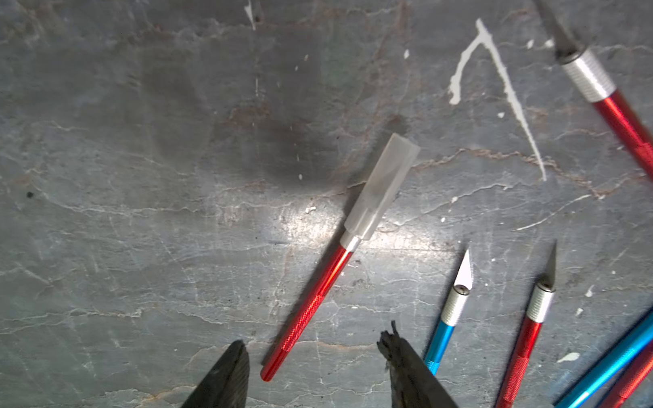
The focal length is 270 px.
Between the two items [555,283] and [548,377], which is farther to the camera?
[548,377]

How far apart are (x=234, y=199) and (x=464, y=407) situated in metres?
0.199

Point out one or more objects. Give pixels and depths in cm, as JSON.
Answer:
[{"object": "capped red knife", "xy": [310, 305], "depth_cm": 12.8}]

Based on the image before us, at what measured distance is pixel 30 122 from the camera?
9.5 cm

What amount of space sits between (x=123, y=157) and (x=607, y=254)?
22.4 centimetres

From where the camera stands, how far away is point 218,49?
9.0 centimetres

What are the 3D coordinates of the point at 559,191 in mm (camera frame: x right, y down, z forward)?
(101, -5, 121)

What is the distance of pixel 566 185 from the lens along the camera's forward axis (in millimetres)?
120

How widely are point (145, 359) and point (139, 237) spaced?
3.02 inches

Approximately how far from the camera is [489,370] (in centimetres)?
17.0

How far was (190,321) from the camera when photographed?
0.138m

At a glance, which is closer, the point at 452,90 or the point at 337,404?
the point at 452,90

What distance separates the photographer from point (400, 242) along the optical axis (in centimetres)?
12.6

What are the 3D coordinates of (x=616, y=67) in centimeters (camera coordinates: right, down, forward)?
(10.5, -4.6, 10.1)

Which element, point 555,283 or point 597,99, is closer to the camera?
point 597,99

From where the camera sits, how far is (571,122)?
10.9 cm

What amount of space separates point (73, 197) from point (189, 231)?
0.152 ft

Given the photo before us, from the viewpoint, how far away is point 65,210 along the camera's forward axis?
0.109 metres
